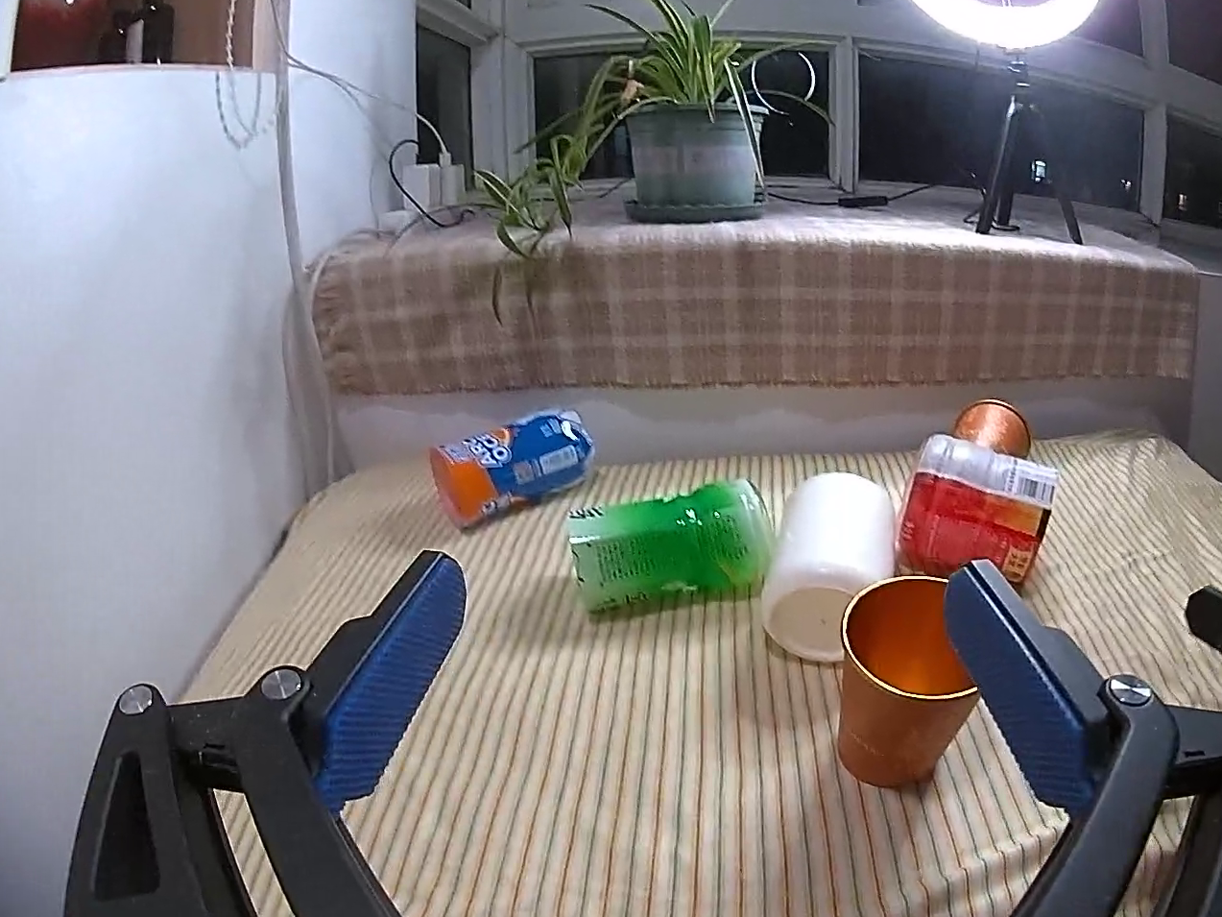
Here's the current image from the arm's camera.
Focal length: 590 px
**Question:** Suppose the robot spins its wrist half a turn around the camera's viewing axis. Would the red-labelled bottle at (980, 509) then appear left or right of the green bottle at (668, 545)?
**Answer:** left

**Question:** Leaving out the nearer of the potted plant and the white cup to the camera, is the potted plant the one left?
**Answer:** yes

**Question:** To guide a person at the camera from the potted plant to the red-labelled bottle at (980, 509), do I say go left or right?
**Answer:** right

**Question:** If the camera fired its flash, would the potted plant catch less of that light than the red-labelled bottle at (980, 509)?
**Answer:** yes

